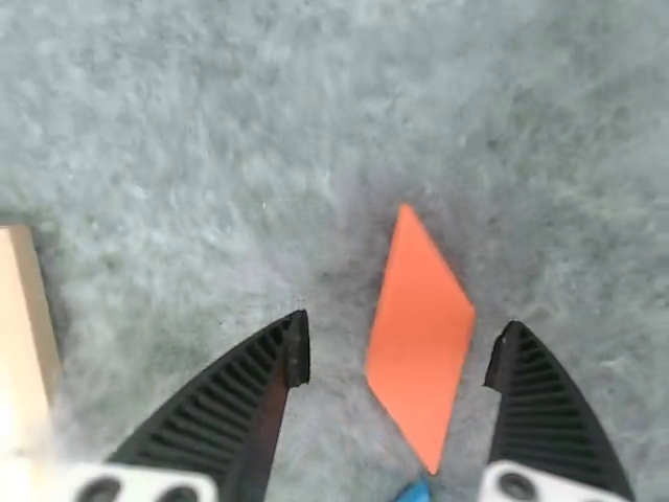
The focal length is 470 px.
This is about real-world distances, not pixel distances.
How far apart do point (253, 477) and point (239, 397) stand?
0.01 meters

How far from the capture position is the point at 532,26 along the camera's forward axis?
0.422ft

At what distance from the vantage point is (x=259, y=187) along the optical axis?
13.2 cm

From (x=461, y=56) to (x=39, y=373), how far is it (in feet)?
0.47

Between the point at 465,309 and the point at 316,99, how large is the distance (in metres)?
0.07

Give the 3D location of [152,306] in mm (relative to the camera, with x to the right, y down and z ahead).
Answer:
(-55, 16, 135)

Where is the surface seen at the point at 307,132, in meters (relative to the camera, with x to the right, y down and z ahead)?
(-0.010, -0.033, 0.130)

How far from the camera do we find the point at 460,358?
5.06 inches

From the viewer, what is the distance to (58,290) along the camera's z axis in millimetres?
134

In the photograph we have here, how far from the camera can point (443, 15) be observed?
0.13m

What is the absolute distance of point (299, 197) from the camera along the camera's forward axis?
0.13 m

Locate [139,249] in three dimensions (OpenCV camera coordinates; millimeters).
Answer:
(-58, -1, 133)

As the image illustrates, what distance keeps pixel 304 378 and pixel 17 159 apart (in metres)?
0.10

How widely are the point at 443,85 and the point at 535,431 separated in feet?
0.29

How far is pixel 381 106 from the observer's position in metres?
0.13

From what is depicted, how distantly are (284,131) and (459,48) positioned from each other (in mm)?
53

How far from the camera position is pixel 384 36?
0.13 meters

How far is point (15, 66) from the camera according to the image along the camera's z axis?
127mm
